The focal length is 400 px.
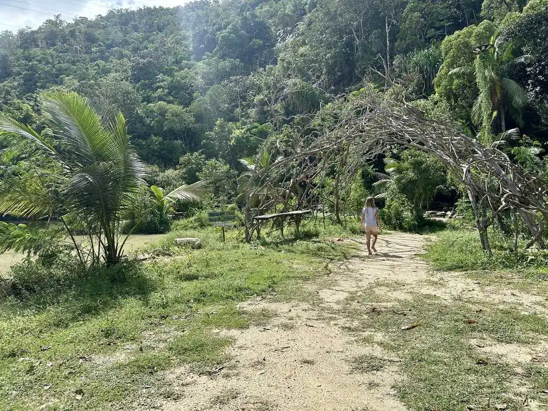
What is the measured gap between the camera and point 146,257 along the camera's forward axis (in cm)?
1004

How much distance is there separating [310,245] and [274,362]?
6474 mm

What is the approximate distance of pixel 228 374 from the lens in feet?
11.1

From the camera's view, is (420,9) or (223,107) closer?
(420,9)

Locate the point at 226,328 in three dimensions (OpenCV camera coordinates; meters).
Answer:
(-0.54, 1.39, 4.49)

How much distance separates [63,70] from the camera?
4638 cm

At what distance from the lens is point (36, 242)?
725 centimetres

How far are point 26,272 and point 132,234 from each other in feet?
40.3

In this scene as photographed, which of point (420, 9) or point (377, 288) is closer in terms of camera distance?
point (377, 288)

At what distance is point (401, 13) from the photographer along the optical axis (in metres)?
34.8

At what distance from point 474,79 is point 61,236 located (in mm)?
20732

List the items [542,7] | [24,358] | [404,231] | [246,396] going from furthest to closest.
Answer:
[542,7] → [404,231] → [24,358] → [246,396]

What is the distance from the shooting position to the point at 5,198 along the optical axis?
6906 millimetres

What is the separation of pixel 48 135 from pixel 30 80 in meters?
43.6

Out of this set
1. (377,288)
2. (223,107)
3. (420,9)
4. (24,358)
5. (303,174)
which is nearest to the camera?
(24,358)

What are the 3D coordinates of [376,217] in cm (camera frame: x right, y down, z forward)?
(235, 26, 908)

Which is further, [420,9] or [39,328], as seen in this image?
[420,9]

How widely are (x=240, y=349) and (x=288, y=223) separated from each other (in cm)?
907

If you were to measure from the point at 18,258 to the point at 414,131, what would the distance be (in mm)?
11046

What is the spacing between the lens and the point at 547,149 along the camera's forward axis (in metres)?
20.9

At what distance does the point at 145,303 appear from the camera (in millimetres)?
5473

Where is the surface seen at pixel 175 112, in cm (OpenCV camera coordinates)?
(-988, -939, 3981)

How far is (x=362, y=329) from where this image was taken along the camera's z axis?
4.30m
